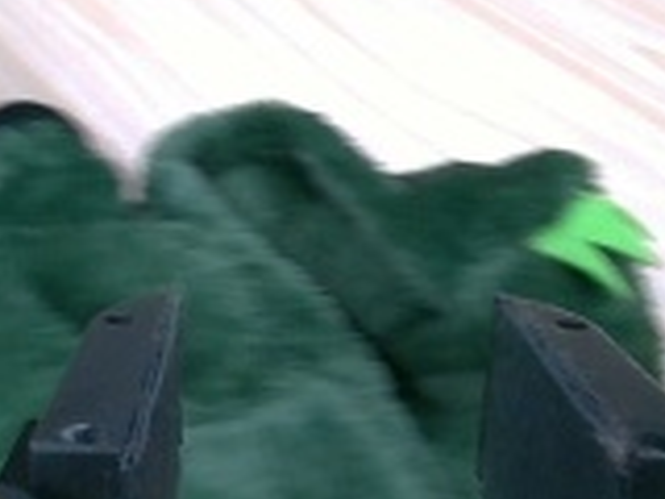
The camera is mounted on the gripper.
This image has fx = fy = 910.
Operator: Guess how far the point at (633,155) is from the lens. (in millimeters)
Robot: The camera is 250 millimeters from the point at (633,155).
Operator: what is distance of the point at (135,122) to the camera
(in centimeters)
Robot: I'd say 26.1 centimeters.
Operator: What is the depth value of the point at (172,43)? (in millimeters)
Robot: Somewhere near 280 millimeters.
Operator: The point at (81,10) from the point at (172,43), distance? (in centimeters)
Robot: ~3.7 centimeters
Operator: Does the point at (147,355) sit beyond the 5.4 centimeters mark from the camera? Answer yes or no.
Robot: yes
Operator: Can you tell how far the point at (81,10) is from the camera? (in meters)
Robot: Roughly 0.291 meters from the viewpoint.
